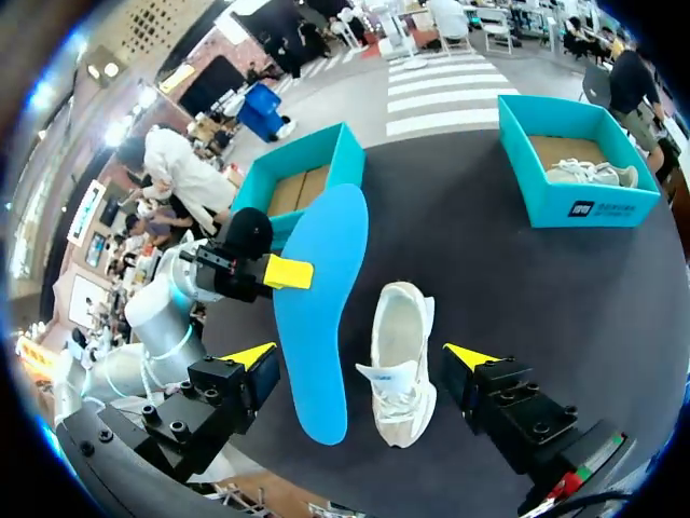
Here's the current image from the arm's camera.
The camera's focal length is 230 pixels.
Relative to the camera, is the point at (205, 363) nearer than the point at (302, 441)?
yes
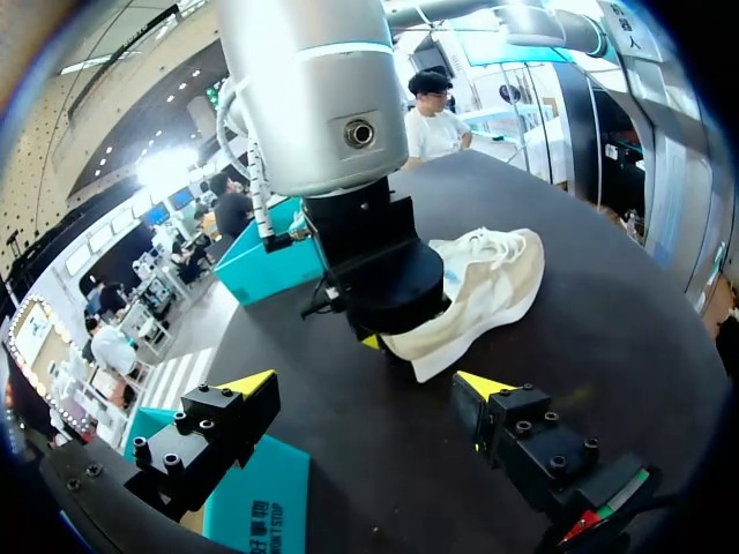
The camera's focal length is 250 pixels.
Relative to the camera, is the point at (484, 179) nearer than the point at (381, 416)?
no
